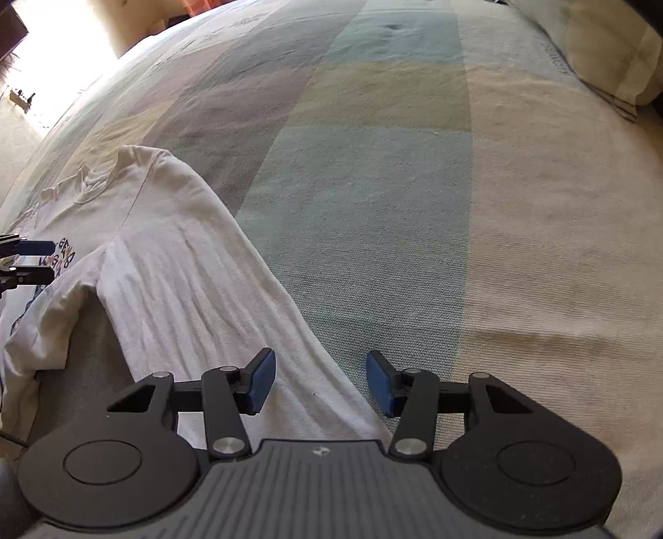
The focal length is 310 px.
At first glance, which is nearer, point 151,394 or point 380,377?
point 151,394

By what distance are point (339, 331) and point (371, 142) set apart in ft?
0.509

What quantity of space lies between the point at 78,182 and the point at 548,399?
2.124 ft

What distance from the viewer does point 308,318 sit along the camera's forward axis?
0.177 metres

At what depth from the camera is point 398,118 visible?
9.18 inches

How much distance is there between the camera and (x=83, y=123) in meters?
0.593

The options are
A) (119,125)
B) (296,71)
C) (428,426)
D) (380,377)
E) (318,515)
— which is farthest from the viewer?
(119,125)

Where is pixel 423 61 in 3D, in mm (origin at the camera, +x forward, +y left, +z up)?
(265, -114, 250)

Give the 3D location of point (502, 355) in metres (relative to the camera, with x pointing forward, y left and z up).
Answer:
(0.140, -0.095, -0.037)

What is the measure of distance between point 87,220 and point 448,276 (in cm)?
42.4

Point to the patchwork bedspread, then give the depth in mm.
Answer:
(414, 207), 194 mm

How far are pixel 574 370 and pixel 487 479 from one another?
0.434ft

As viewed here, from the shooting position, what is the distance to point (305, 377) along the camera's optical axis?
161 mm

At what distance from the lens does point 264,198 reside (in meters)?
0.232

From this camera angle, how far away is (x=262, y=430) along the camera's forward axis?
0.155 m

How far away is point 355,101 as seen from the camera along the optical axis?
257 millimetres

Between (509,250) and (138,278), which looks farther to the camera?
(138,278)

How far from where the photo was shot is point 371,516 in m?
0.039
